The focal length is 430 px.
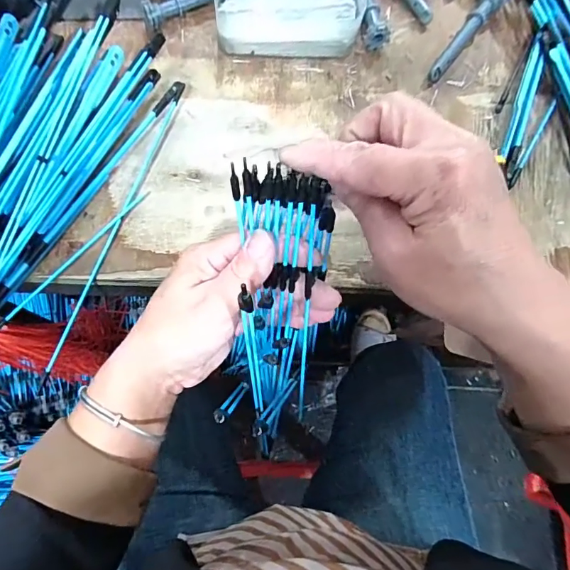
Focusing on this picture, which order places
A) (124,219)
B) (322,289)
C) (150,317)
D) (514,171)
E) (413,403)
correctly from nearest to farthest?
(150,317) < (322,289) < (124,219) < (514,171) < (413,403)

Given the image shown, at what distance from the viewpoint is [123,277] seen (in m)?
0.32

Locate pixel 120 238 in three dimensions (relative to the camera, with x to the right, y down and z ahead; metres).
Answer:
(-0.129, -0.036, 0.327)

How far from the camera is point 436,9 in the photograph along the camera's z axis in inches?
16.68

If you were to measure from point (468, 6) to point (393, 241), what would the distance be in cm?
34.2

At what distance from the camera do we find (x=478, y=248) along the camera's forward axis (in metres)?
0.18

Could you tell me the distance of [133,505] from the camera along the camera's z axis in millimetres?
245

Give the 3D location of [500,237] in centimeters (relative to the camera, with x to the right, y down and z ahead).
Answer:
(8.2, -1.7, 17.8)

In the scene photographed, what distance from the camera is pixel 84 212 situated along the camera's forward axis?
0.33m

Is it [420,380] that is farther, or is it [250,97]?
[420,380]

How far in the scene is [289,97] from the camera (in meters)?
0.38

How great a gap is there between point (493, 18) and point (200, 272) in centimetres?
36.7

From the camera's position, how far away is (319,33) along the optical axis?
385 mm

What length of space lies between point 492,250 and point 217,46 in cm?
31.6

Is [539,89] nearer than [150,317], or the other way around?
[150,317]

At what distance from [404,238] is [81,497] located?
21.7cm

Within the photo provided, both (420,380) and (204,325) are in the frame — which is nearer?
(204,325)

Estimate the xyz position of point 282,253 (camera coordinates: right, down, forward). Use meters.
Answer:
(-0.003, -0.017, 0.249)

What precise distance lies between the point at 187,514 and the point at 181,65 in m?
0.40

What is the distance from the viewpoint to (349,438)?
1.552ft

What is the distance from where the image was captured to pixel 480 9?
405 millimetres

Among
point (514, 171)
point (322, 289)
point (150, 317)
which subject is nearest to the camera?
point (150, 317)

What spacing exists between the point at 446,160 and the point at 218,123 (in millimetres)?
241
